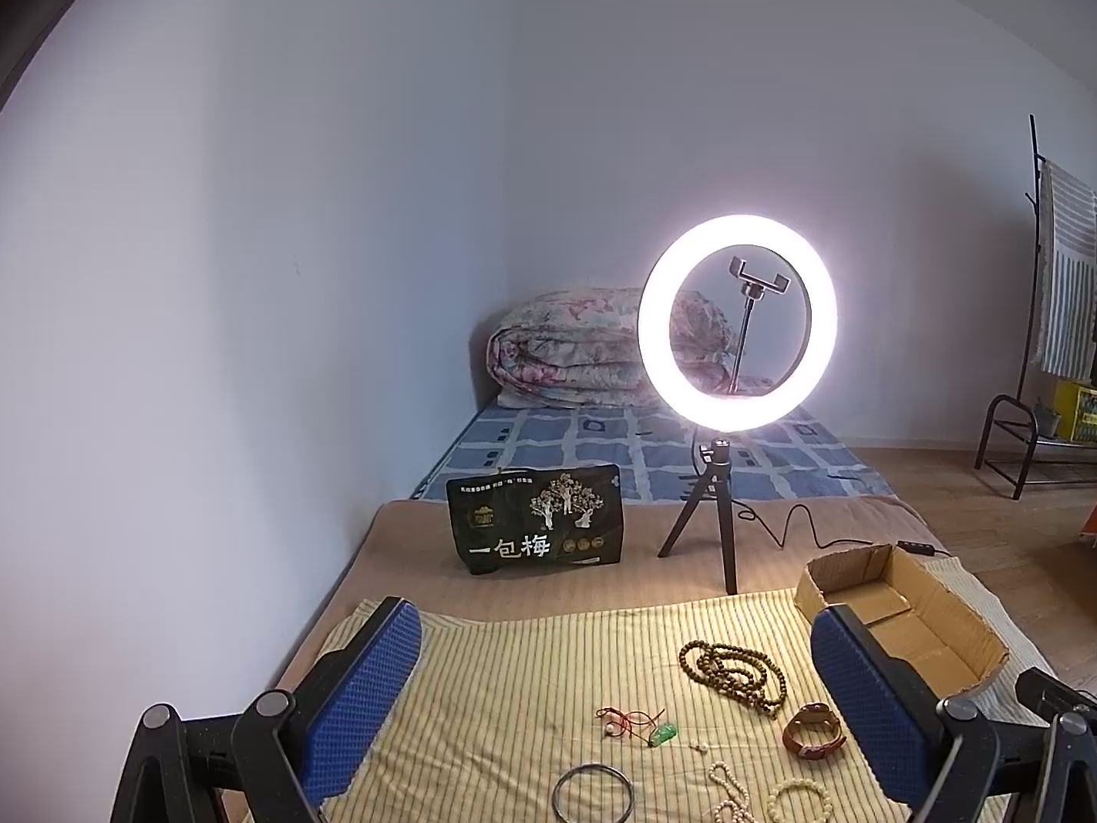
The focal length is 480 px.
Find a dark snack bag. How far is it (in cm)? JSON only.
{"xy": [536, 516], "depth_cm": 62.8}
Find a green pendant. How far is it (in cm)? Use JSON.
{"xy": [663, 735], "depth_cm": 40.4}
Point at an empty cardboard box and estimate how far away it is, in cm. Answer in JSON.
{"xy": [903, 612], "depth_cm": 53.1}
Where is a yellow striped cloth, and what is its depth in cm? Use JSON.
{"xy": [486, 692], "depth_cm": 44.8}
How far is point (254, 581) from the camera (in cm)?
41.6
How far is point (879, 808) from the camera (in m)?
0.297
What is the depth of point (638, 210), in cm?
156.2
